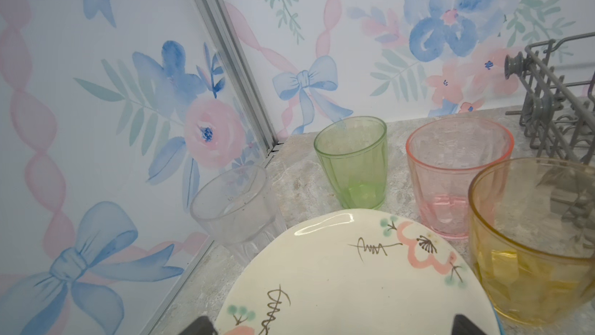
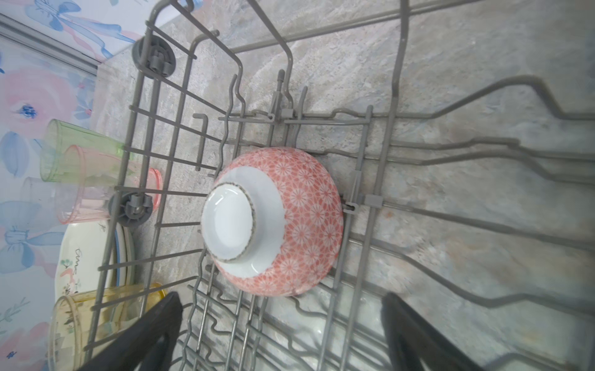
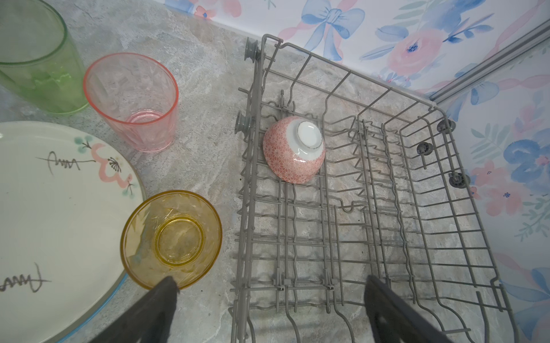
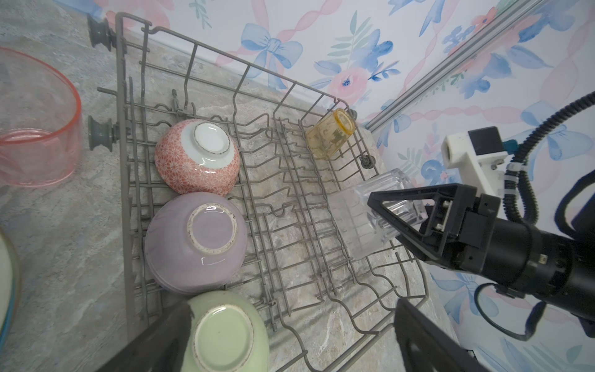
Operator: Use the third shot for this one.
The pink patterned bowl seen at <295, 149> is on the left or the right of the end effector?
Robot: right
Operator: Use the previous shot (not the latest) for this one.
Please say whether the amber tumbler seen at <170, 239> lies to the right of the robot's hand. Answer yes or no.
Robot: no
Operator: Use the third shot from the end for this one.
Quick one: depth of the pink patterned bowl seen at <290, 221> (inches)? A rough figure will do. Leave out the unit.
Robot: 5
